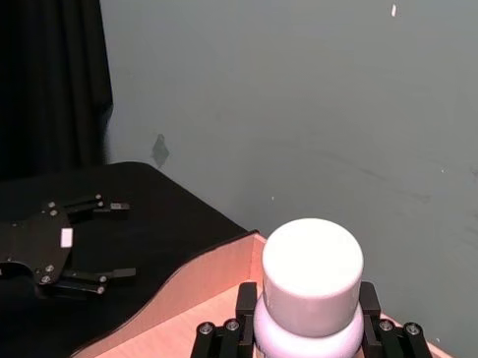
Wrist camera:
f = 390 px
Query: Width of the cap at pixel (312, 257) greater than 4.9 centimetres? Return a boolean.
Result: false
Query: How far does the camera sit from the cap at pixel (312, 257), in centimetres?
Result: ~12.9 centimetres
